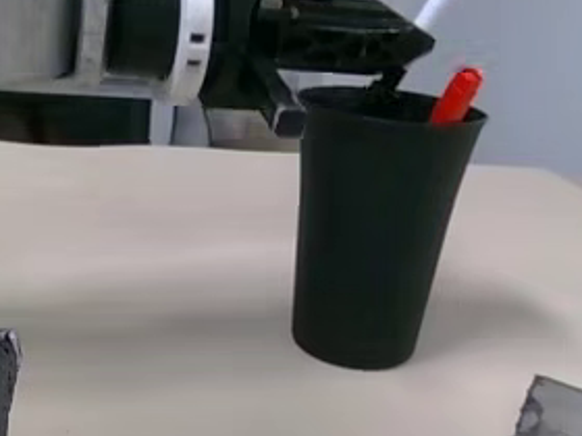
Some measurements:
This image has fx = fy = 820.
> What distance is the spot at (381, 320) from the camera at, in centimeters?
36.3cm
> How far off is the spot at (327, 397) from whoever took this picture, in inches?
13.6in
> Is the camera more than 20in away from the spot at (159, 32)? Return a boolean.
false
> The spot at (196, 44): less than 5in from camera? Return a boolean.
false
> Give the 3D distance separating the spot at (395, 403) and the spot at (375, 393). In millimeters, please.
12mm
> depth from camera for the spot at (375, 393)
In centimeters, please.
35.4cm
